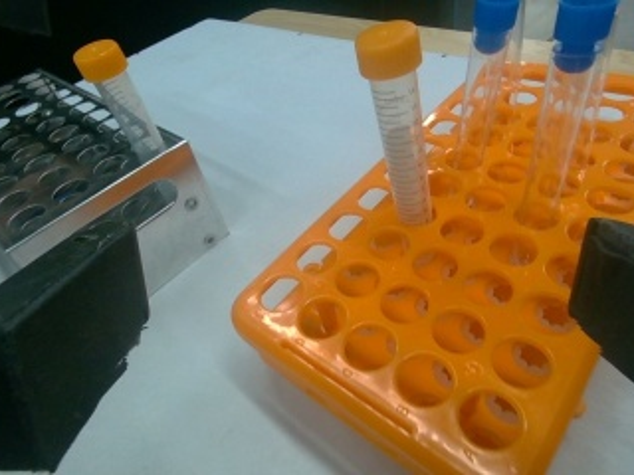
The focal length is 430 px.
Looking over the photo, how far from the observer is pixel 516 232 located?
0.176 metres

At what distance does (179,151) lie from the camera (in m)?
0.237

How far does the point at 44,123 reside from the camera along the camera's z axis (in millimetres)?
289

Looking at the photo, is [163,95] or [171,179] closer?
[171,179]

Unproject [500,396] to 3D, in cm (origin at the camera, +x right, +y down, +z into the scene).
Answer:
(5.8, 5.0, 13.3)

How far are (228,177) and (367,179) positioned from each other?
14.7 centimetres

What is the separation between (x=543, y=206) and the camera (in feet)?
0.593

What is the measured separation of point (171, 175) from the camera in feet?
0.786

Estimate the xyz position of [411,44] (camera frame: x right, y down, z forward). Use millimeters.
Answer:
(30, -61, 134)

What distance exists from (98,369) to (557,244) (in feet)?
0.538

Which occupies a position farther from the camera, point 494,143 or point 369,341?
point 494,143

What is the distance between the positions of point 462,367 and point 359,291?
5.0 centimetres

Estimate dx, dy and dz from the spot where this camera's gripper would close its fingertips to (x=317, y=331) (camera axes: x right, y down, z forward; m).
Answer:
(-0.011, 0.030, 0.056)

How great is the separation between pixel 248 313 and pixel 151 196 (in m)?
0.103

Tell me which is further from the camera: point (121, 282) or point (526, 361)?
point (526, 361)

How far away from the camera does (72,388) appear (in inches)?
2.60

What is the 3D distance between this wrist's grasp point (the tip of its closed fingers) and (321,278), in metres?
0.068

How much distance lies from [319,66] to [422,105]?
0.472ft

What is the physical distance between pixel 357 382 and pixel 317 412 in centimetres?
5.5

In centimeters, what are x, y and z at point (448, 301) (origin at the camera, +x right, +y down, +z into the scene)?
(4.9, 2.4, 16.0)

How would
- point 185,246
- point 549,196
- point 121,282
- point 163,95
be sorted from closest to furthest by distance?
point 121,282 < point 549,196 < point 185,246 < point 163,95

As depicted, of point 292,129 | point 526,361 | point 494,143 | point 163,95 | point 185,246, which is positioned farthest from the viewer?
point 163,95

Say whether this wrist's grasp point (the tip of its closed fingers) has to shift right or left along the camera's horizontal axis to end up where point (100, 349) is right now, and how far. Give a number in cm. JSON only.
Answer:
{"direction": "left", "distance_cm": 4.8}

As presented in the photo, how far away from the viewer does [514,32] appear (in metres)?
0.174

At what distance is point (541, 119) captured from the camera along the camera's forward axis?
15.5 centimetres

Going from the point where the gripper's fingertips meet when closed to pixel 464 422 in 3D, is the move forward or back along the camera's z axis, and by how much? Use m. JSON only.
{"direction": "forward", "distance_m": 0.019}

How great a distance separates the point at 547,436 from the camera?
0.122 m
